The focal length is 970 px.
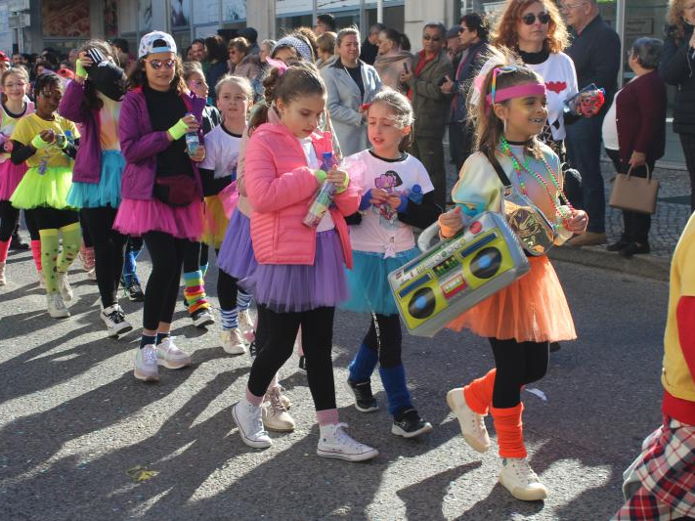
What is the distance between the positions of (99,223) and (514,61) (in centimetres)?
312

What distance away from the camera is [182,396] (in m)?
5.30

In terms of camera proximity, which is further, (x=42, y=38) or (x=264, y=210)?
(x=42, y=38)

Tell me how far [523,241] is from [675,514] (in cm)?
141

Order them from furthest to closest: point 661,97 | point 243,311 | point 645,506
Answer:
point 661,97 → point 243,311 → point 645,506

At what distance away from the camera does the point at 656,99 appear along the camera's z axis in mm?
8019

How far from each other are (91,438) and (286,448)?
976 millimetres

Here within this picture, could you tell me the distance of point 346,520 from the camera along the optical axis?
378 cm

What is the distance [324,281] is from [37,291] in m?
4.35

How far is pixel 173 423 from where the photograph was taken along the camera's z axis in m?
4.88

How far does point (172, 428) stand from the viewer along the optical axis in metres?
4.81

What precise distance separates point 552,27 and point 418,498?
12.1ft

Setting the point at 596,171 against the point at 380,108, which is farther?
the point at 596,171

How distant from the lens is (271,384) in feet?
16.0

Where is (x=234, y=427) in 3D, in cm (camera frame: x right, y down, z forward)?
(-56, 83, 481)

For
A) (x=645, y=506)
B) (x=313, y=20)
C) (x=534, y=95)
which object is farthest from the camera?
(x=313, y=20)

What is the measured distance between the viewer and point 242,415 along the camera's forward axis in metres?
4.52

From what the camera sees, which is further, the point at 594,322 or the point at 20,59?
the point at 20,59

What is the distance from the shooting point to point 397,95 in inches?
179

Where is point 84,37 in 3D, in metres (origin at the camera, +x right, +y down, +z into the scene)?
(-8.63, -7.32, 31.94)

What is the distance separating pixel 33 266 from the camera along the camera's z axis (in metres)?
8.92

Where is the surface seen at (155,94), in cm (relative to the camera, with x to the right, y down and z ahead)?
(-109, -94, 552)

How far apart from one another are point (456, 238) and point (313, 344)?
99cm
